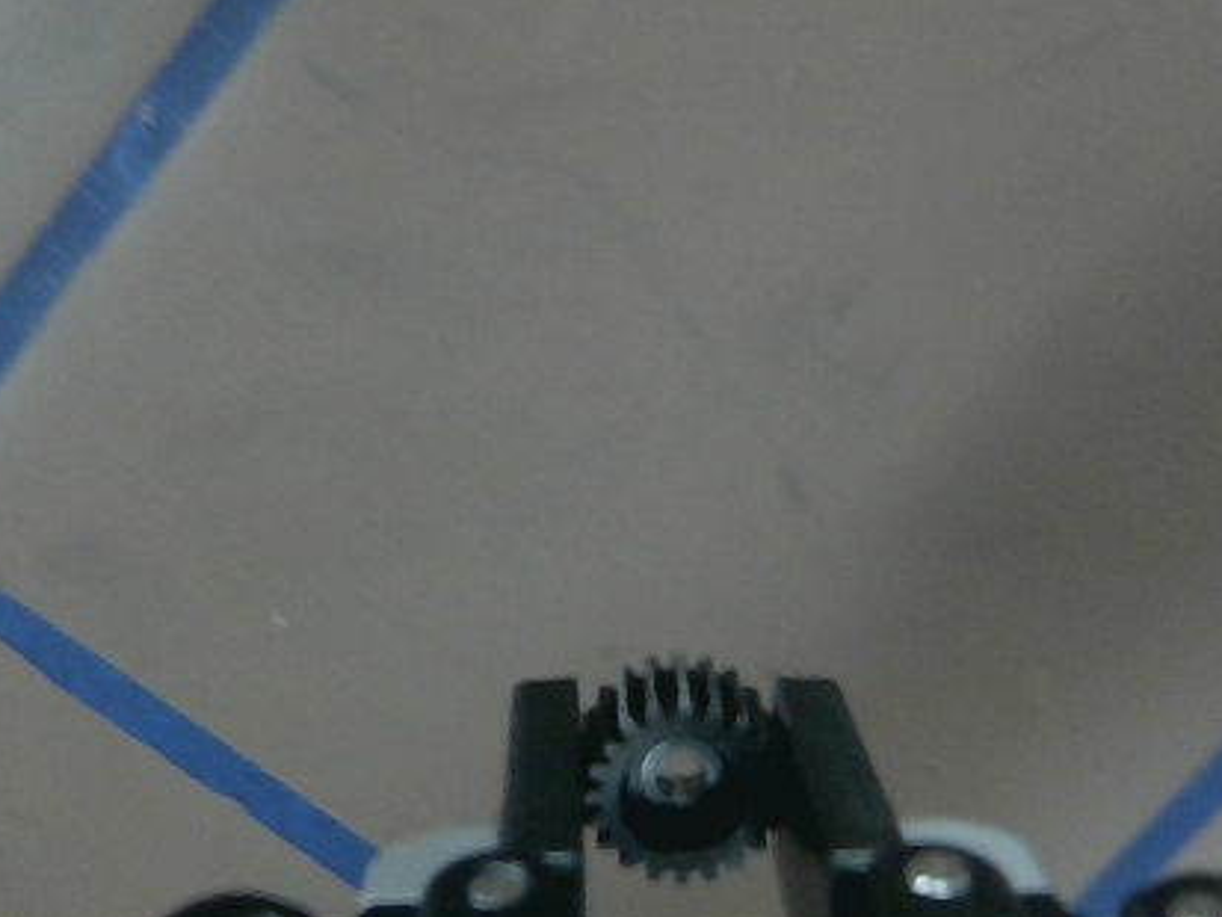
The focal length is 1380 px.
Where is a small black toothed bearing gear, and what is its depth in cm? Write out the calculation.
Pixel: (676, 738)
Endpoints: (676, 661), (676, 877)
Apparent size = 877 - 661 = 216 px
Real size ≈ 2.3 cm
Depth = focal length × real size / apparent size = 1380 × 2.3 / 216 = 14.7 cm
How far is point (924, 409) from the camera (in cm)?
25.6
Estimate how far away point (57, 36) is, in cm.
23.7
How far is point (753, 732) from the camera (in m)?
0.143
